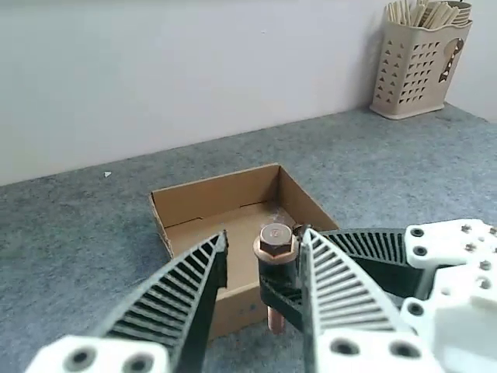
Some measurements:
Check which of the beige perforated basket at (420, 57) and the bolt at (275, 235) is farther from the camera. The beige perforated basket.
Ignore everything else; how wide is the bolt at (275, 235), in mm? ~13 mm.
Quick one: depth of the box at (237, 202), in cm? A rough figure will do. ~41 cm.
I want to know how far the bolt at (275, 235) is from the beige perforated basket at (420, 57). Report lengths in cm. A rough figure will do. ~52 cm.
